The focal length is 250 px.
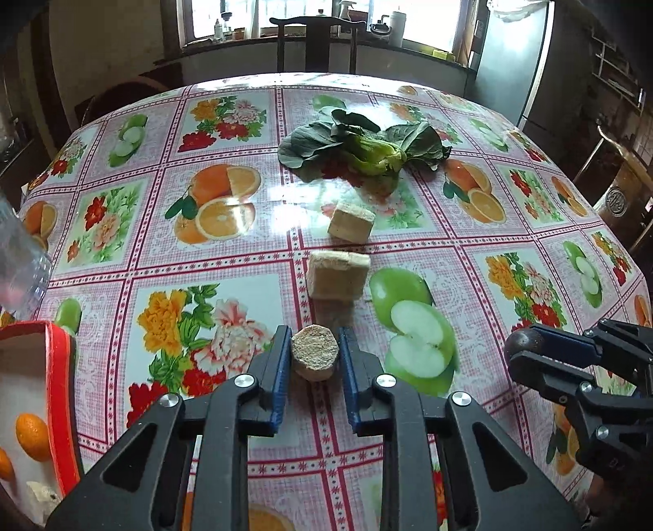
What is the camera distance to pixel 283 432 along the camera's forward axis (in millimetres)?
101

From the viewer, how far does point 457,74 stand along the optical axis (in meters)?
1.044

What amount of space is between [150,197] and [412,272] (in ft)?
0.740

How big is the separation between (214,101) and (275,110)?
0.081 metres

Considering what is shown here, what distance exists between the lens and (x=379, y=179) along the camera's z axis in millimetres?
210

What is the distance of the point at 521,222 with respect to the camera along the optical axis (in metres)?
0.199

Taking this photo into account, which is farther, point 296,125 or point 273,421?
point 296,125

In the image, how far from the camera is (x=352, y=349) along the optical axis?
100mm

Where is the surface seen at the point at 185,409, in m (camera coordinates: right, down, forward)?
(-0.043, 0.047, 0.066)

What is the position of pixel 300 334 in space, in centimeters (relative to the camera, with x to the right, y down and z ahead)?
(-0.6, 3.1, 11.6)

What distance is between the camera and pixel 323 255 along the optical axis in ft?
0.413

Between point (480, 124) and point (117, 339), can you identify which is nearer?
point (117, 339)

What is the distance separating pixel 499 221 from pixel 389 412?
0.224 metres

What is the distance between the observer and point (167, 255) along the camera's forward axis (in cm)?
15.7

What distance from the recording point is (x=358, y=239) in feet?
0.528

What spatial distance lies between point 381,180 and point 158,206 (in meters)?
0.197

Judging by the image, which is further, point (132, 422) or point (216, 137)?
point (216, 137)
